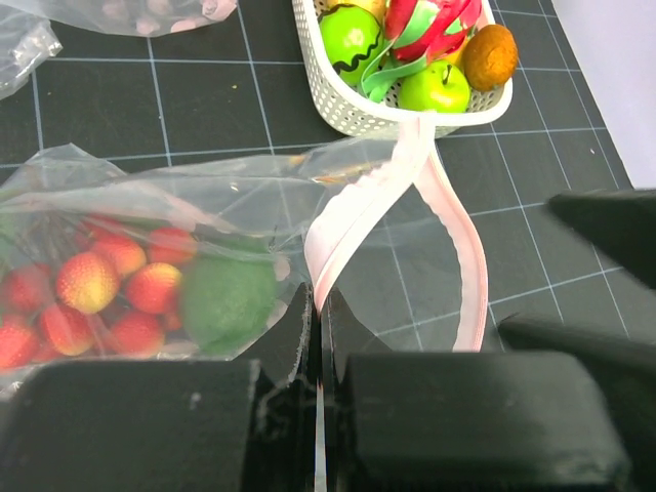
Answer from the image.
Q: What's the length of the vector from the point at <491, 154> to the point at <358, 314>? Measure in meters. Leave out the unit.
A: 0.297
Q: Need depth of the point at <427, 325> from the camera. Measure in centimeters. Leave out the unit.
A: 42.9
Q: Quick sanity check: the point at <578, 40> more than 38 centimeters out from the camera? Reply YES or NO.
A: YES.
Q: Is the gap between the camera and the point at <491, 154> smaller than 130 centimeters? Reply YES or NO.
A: YES.
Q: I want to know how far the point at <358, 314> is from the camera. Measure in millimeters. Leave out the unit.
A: 407
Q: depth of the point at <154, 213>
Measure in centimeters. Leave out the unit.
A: 36.4
